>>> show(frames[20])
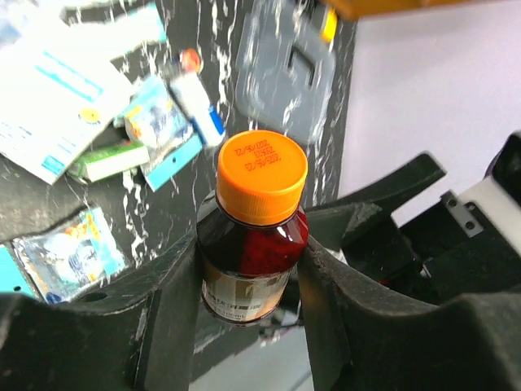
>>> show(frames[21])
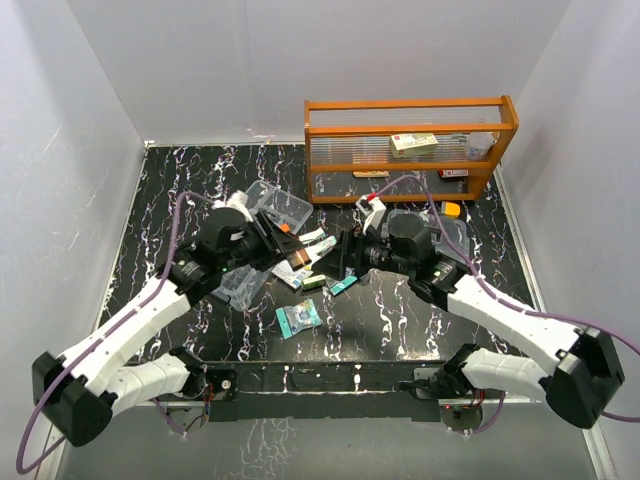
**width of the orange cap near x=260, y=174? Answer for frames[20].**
Measured across, the orange cap near x=260, y=174 comes to 2.7 cm.

